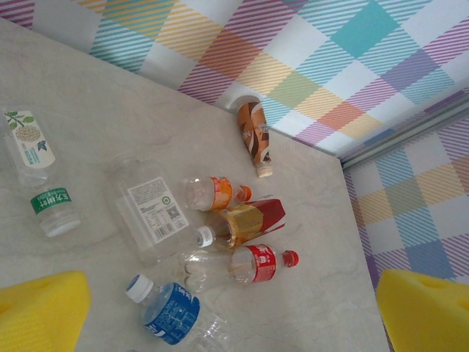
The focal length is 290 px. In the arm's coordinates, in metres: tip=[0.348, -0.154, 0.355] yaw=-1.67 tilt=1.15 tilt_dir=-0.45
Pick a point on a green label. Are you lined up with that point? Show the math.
Green label: pixel (57, 196)
Spot straight below the gripper: (49, 340)
Error right in the picture ≈ -0.043 m, after correcting for the viewing angle (in raw pixels, the point is right of the landing spot)
Error up in the picture ≈ 0.144 m
Picture right, in the arm's axes = (cos(yaw), sin(yaw)) = (cos(-1.67), sin(-1.67)) = (-0.099, -0.995)
Picture up, in the arm's axes = (-sin(yaw), cos(yaw)) = (0.995, -0.099)
Move = error right · picture right + error up · picture up = -0.043 · (-0.099, -0.995) + 0.144 · (0.995, -0.099) = (0.148, 0.029) m
Target = tip + move = (0.348, -0.154) + (0.148, 0.029) = (0.496, -0.125) m
Length of the move = √(0.148² + 0.029²) = 0.151 m
Lined up (within 0.02 m)? 0.151 ≥ 0.02, so no
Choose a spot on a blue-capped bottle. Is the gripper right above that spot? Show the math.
Blue-capped bottle: pixel (174, 314)
Spot straight below the gripper: (49, 340)
Error right in the picture ≈ 0.118 m
Error up in the picture ≈ 0.027 m
Picture right, in the arm's axes = (cos(yaw), sin(yaw)) = (cos(-1.67), sin(-1.67)) = (-0.099, -0.995)
Picture up, in the arm's axes = (-sin(yaw), cos(yaw)) = (0.995, -0.099)
Move = error right · picture right + error up · picture up = 0.118 · (-0.099, -0.995) + 0.027 · (0.995, -0.099) = (0.015, -0.120) m
Target = tip + move = (0.348, -0.154) + (0.015, -0.120) = (0.363, -0.274) m
Length of the move = √(0.015² + (-0.120)²) = 0.121 m
Lined up (within 0.02 m)? 0.121 ≥ 0.02, so no
